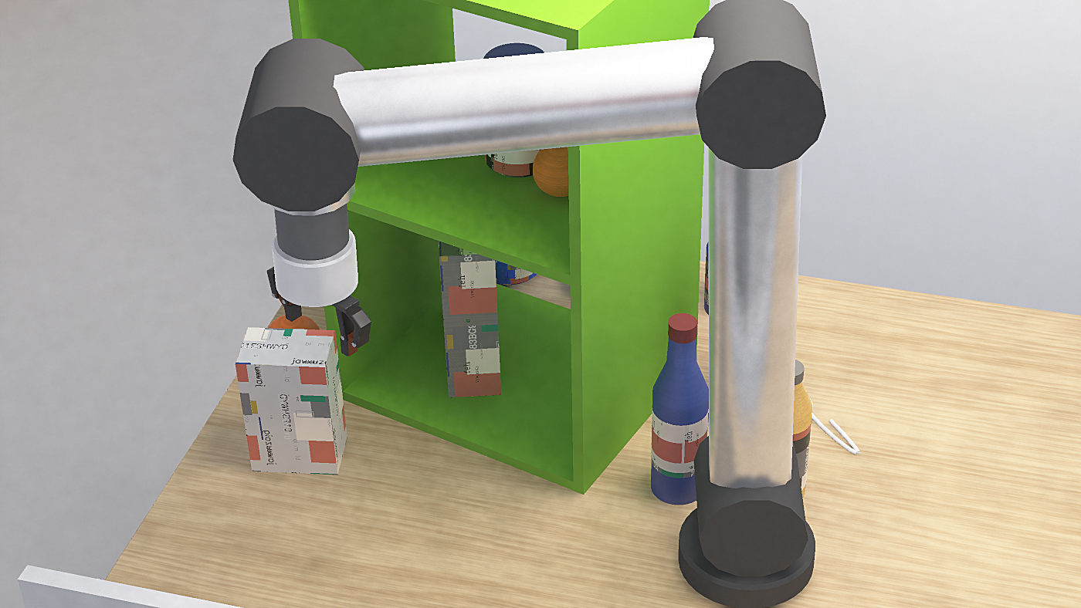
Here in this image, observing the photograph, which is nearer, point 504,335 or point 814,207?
point 504,335

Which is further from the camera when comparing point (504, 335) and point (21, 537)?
point (21, 537)

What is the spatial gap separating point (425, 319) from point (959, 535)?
70.1 cm

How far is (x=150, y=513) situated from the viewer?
6.712ft

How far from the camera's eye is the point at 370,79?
161.3 centimetres

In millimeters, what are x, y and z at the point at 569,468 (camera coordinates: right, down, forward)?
(32, 184, 2069)

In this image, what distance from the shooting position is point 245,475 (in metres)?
2.092

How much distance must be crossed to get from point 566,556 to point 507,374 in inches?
11.79

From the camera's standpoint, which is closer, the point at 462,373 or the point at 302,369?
the point at 302,369

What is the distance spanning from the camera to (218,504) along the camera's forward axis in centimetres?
205.5

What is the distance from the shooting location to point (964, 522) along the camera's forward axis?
6.580 feet

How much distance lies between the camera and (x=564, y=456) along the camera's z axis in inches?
82.13

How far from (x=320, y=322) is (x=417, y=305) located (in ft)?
0.425

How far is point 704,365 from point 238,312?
5.378 feet

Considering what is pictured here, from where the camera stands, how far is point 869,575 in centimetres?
194.6

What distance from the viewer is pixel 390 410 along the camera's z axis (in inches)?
84.93

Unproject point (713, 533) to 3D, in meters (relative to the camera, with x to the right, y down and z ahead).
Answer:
(0.173, 0.230, 1.860)
